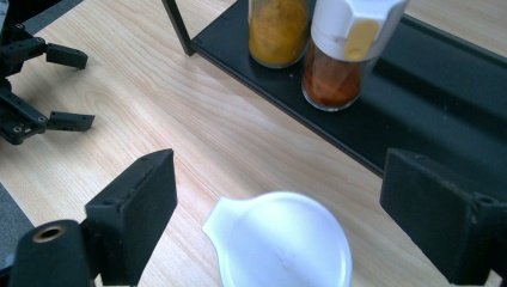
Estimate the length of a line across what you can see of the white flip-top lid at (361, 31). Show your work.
Real size ≈ 5.6 cm
Endpoints: (311, 31), (392, 31)
Apparent size = 392 - 311 = 81 px
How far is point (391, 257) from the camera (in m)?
0.23
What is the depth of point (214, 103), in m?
0.30
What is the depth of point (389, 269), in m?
0.22
